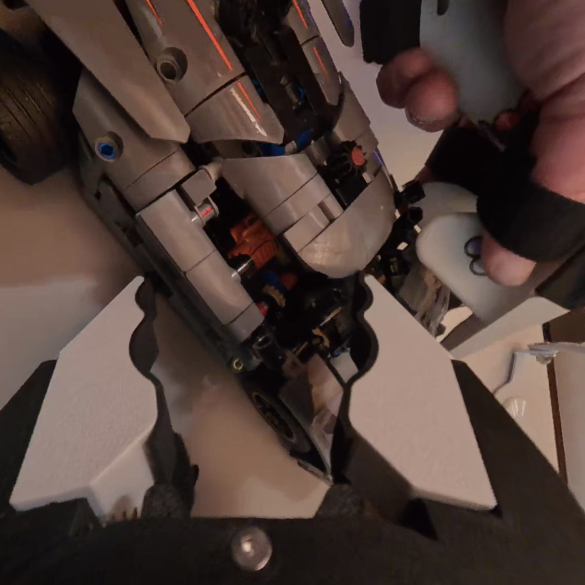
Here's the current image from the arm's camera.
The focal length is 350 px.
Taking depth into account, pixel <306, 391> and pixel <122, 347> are 8 cm apart.
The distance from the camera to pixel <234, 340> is 13 cm.
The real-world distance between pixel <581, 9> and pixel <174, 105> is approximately 10 cm.
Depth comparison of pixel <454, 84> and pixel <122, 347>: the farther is pixel <454, 84>.
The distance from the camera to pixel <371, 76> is 26 cm.
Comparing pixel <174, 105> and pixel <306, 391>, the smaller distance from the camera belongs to pixel <174, 105>.
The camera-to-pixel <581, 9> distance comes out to 9 cm.
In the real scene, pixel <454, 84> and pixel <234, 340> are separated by 12 cm, point to point.
